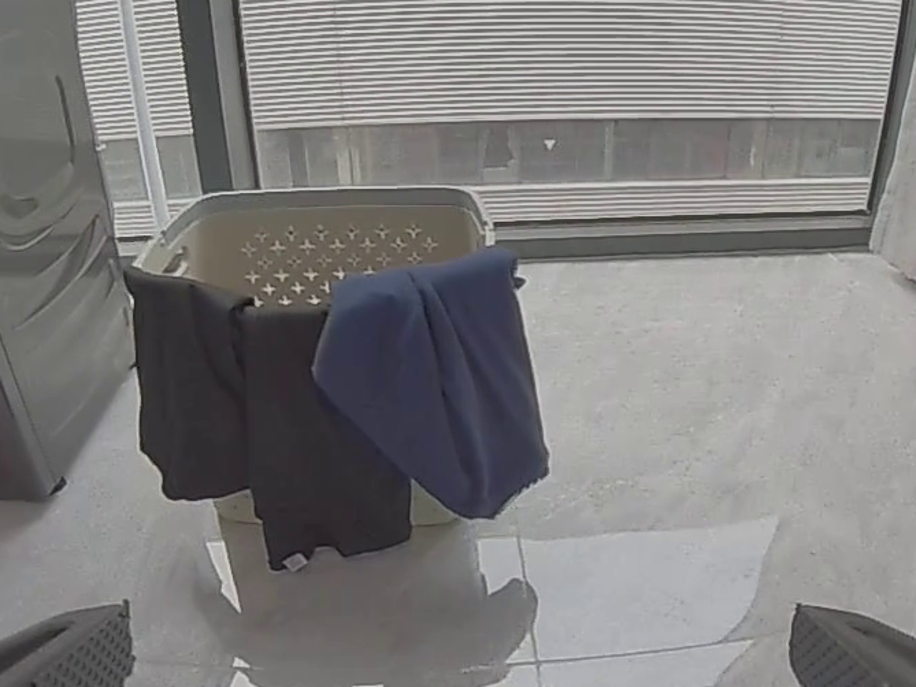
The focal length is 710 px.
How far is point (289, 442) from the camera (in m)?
0.70
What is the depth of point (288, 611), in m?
0.73
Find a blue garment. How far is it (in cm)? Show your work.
Position in the image: (427, 363)
Edges: (336, 408), (533, 375)
Apparent span = sqrt((533 - 336)^2 + (408 - 375)^2) = 200 px
Actual span: about 19.8 cm
Depth = focal length * actual span / apparent span = 710 * 19.8 / 200 = 70.3 cm
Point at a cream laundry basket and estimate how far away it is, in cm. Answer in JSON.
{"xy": [271, 247], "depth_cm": 92.6}
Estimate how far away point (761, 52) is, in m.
1.42
